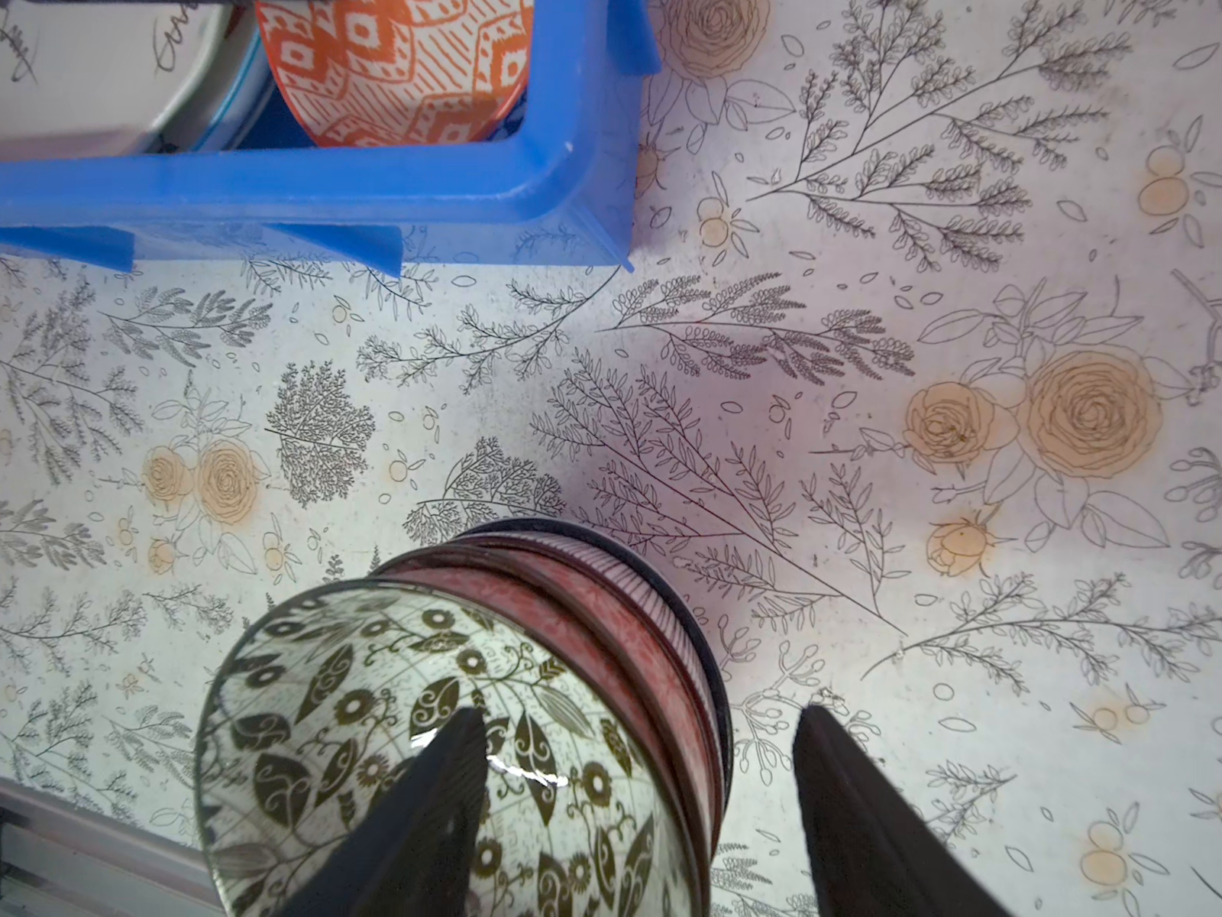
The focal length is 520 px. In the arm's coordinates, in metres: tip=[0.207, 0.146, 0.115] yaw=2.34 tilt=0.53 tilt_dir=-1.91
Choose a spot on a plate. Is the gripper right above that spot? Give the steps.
Plate: pixel (56, 81)
Spot straight below the gripper: (641, 727)
Gap right in the picture ≈ -0.275 m
Gap up in the picture ≈ 0.199 m
Picture right, in the arm's axes = (cos(yaw), sin(yaw)) = (cos(2.34), sin(2.34)) = (-0.696, 0.718)
Picture up, in the arm's axes = (-sin(yaw), cos(yaw)) = (-0.718, -0.696)
Move = gap right × picture right + gap up × picture up = -0.275 × (-0.696, 0.718) + 0.199 × (-0.718, -0.696) = (0.049, -0.336) m
Goal = tip + move = (0.207, 0.146) + (0.049, -0.336) = (0.256, -0.190) m
Distance to move = √(0.049² + (-0.336)²) = 0.340 m
Lined up (within 0.02 m)? 0.340 ≥ 0.02, so no
